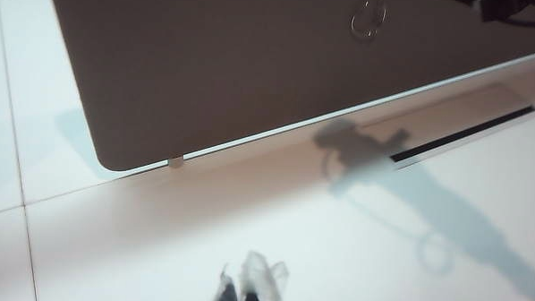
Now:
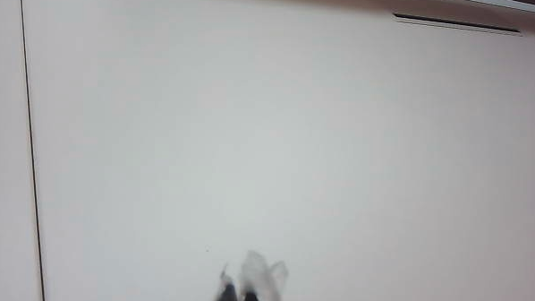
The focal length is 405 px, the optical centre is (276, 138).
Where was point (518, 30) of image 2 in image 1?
[533, 106]
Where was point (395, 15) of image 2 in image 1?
[394, 159]
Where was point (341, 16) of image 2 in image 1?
[337, 195]
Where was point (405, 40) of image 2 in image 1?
[407, 205]
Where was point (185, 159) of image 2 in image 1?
out of view
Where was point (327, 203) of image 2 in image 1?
out of view
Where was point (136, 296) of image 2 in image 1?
out of view
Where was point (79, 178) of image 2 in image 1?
out of view
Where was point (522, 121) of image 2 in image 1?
out of view
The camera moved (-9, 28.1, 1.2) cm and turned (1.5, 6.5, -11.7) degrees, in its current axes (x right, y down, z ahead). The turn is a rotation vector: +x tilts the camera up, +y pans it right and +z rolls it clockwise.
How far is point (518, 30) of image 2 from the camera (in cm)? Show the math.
Same point in image 1: (533, 106)
Lens distortion: small
Without the rotation = (533, 106) rotated by (-1.5, -6.5, 11.7) degrees = (473, 163)
Disparity in y = 163 - 30 = 133 px
Pixels from centre = 163 - 138 = 25 px
Depth = (focal length * move down - pixels from centre * move ahead) / disparity = (405 * 28.1 - 25 * 1.2) / 133 = (11380.5 - 30) / 133 = 11350.5 / 133 = 85.3 cm
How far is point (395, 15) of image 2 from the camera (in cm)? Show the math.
Same point in image 1: (394, 159)
Lens distortion: small
Without the rotation = (394, 159) rotated by (-1.5, -6.5, 11.7) degrees = (339, 187)
Disparity in y = 187 - 15 = 172 px
Pixels from centre = 187 - 138 = 49 px
Depth = (focal length * move down - pixels from centre * move ahead) / disparity = (405 * 28.1 - 49 * 1.2) / 172 = (11380.5 - 58.8) / 172 = 11321.7 / 172 = 65.8 cm
